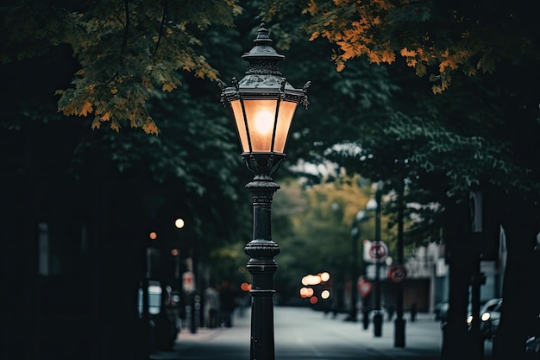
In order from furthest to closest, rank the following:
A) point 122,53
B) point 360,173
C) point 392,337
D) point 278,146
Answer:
point 392,337 > point 360,173 > point 122,53 > point 278,146

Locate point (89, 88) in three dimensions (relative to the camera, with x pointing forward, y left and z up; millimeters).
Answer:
(14312, 2185, 1106)

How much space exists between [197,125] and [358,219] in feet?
128

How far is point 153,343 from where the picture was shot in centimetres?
3372

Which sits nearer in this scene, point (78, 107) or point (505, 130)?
point (78, 107)

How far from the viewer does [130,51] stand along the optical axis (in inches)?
586

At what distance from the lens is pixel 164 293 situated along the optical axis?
37.8 metres

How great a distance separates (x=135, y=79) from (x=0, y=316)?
1072cm

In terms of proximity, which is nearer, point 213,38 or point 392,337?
point 213,38

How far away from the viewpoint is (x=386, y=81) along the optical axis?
88.9ft

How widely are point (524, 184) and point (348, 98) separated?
6118 mm

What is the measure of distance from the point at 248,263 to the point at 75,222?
16.5 m

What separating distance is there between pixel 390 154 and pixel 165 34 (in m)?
12.2

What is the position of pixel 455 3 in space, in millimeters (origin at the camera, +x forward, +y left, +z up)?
(12633, -1975, 1887)

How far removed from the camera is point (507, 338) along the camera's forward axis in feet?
81.4

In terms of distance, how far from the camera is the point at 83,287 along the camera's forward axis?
26812 millimetres

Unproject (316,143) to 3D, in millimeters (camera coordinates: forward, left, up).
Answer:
(31406, -1225, 961)

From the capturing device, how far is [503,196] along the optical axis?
82.4ft

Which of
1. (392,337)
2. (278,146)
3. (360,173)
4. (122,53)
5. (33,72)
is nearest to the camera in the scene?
(278,146)

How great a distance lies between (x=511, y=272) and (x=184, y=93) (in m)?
8.06

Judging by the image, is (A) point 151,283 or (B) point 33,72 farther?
(A) point 151,283

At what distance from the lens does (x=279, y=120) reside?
1103 centimetres

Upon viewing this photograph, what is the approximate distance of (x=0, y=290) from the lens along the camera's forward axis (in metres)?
24.2
